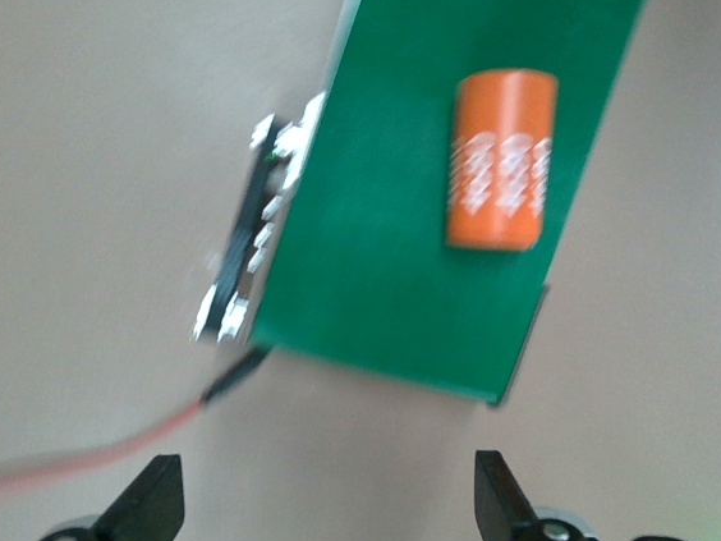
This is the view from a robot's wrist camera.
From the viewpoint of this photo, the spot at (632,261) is 36.6 cm away.
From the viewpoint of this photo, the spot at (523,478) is 37.7 cm away.
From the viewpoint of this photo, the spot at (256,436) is 34.1 cm away.
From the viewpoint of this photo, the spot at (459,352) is 28.0 cm away.
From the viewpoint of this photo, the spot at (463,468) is 36.8 cm away.
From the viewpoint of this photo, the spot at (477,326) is 27.8 cm away.
